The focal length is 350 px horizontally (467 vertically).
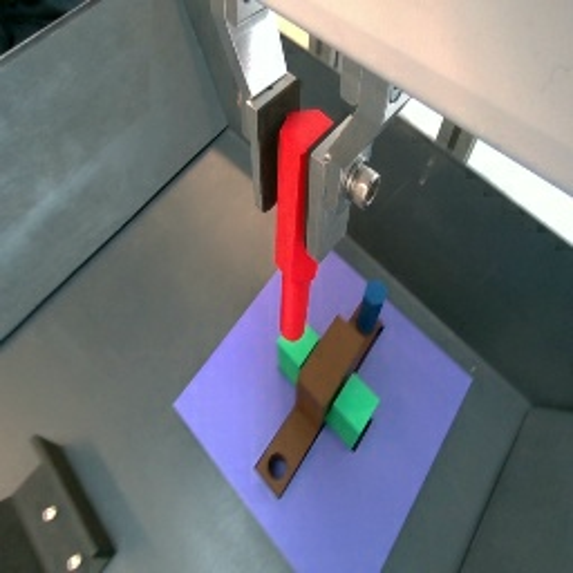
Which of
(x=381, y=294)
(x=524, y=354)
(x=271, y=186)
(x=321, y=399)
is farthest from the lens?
(x=524, y=354)

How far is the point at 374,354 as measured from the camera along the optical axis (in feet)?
1.279

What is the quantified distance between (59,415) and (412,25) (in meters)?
0.491

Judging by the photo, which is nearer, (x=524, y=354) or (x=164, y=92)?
(x=524, y=354)

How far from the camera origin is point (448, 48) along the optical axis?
6.1 cm

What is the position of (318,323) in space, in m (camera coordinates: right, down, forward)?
(0.045, 0.032, 0.405)

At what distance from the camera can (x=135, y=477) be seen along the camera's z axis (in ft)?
1.301

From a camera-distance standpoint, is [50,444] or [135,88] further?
[135,88]

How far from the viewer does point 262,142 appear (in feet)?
0.453

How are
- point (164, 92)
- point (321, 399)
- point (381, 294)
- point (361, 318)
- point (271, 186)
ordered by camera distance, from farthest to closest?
1. point (164, 92)
2. point (361, 318)
3. point (381, 294)
4. point (321, 399)
5. point (271, 186)

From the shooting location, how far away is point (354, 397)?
1.041ft

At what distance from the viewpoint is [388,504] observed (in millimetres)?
333

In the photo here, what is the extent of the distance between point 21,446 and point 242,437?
0.276 meters

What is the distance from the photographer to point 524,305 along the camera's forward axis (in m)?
0.376

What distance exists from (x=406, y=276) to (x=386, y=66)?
0.436 meters

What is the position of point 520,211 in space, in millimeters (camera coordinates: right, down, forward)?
(238, -56, 343)

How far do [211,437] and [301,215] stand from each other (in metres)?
0.268

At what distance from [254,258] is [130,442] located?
237 millimetres

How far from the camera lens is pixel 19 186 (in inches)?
18.01

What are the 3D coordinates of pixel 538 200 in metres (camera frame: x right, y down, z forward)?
(0.301, -0.075, 0.404)

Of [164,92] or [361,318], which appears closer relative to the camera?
[361,318]

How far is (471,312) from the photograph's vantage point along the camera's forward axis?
1.408 feet

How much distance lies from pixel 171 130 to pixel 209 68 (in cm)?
10.5
